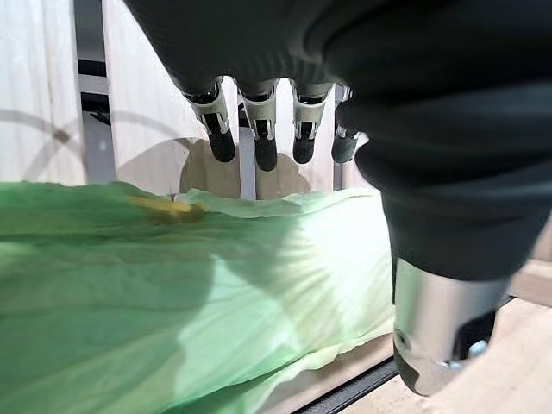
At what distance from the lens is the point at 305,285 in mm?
110

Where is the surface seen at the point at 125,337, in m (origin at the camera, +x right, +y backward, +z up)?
(-0.051, -0.089, -0.038)

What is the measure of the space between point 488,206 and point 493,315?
38mm

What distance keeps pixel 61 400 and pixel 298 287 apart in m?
0.082

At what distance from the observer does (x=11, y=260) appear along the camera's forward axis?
8.6 centimetres

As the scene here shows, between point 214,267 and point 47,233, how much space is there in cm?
5.7

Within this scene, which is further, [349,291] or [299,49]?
[349,291]

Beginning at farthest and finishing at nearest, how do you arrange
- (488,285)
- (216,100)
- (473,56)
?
(216,100), (488,285), (473,56)

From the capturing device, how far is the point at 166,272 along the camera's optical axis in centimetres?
9.7

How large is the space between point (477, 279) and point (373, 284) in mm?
61

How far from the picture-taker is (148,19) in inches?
2.38

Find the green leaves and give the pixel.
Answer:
(172,285)

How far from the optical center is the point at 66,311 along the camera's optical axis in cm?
8.7

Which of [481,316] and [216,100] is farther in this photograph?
[216,100]

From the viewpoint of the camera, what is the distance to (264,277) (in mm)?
106

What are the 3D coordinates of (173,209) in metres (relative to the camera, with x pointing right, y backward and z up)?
(-0.043, -0.108, 0.005)

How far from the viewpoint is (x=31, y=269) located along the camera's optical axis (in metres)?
0.088

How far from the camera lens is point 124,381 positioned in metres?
0.086
